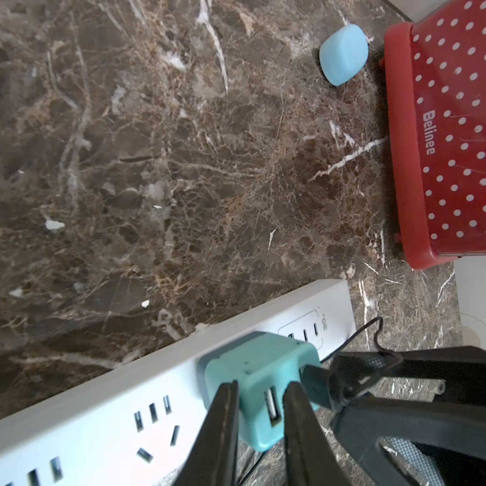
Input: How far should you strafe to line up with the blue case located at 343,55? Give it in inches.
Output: right by 3.1 inches
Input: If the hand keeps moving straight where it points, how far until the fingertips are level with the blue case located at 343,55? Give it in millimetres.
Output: about 235 millimetres
